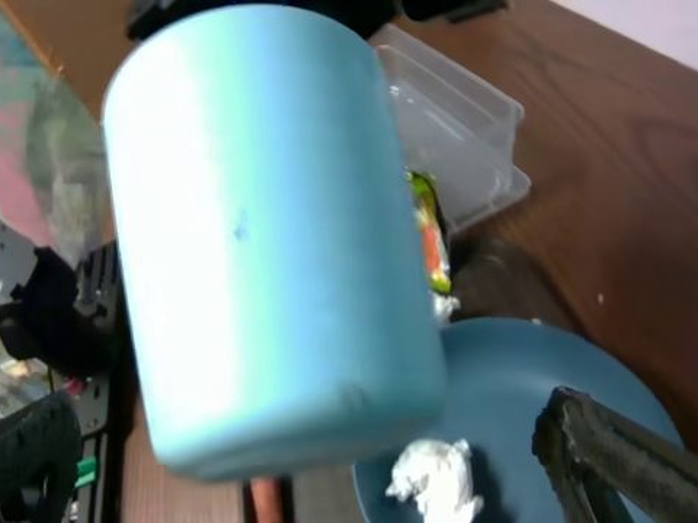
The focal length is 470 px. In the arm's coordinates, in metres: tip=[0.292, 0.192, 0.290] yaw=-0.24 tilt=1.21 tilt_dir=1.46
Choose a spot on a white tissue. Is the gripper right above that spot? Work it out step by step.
White tissue: at (432, 478)
Spot straight below the gripper: (300, 432)
Gap right in the image ≈ 0.004 m
Gap up in the image ≈ 0.074 m, ignoring height (the point only appears below the landing spot because of the viewpoint)
Image right, in the arm's axes = (cos(yaw), sin(yaw)) = (cos(-0.24), sin(-0.24)) = (0.971, -0.238)
Image up, in the arm's axes = (-sin(yaw), cos(yaw)) = (0.238, 0.971)
Move = gap right · image right + gap up · image up = 0.004 · (0.971, -0.238) + 0.074 · (0.238, 0.971) = (0.021, 0.071) m
New position = tip + move = (0.292, 0.192) + (0.021, 0.071) = (0.313, 0.263) m
Length of the move = √(0.021² + 0.071²) = 0.074 m
Lined up (within 0.02 m)? 0.074 ≥ 0.02, so no
